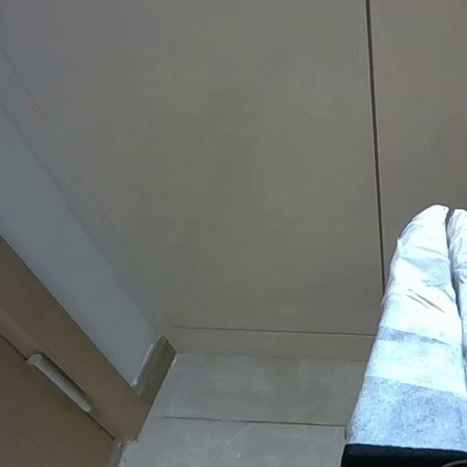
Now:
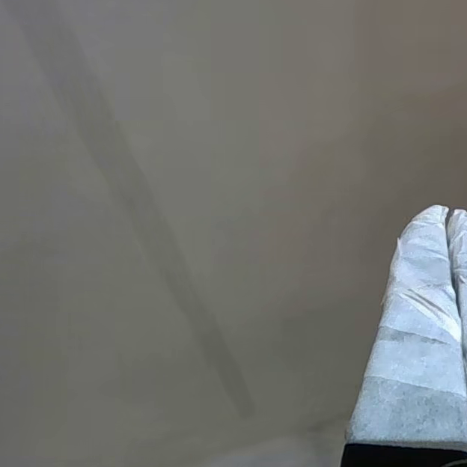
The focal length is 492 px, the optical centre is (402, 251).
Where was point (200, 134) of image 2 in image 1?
[432, 69]
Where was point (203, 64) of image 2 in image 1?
[455, 9]
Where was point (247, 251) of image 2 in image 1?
[432, 183]
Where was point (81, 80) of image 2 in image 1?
[362, 8]
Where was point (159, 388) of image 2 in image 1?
[321, 289]
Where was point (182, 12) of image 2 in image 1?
out of view
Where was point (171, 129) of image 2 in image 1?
[412, 61]
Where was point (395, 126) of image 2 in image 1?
out of view
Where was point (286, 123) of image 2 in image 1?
out of view
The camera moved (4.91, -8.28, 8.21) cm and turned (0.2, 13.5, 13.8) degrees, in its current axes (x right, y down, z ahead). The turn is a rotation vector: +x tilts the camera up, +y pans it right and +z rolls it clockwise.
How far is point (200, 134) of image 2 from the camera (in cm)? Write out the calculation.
Match in image 1: (432, 69)
Lens distortion: small
Without the rotation = (432, 69) rotated by (-0.2, -13.5, -13.8) degrees = (271, 79)
Shift in x = 271 - 200 = 71 px
Pixels from centre = 271 - 402 = -131 px
Depth = (focal length * move right - pixels from centre * move ahead) / shift = (492 * 4.91 - (-131) * 8.21) / 71 = (2415.72 - (-1075.51)) / 71 = 3491.23 / 71 = 49.2 cm
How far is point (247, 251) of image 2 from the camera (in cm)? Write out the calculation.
Match in image 1: (432, 183)
Lens distortion: small
Without the rotation = (432, 183) rotated by (-0.2, -13.5, -13.8) degrees = (299, 192)
Shift in y = 192 - 251 = -59 px
Pixels from centre = 192 - 251 = -59 px
Depth = (focal length * move down - pixels from centre * move ahead) / shift = (492 * (-8.28) - (-59) * 8.21) / (-59) = (-4073.76 - (-484.39)) / (-59) = -3589.37 / (-59) = 60.8 cm
